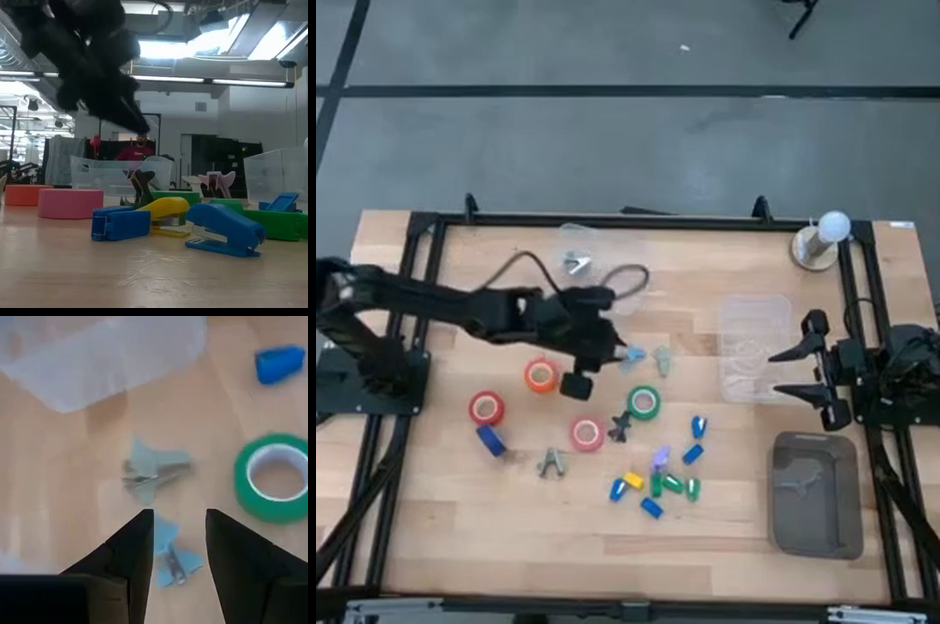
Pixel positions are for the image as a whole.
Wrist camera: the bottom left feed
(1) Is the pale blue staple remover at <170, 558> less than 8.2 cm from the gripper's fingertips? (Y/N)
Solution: N
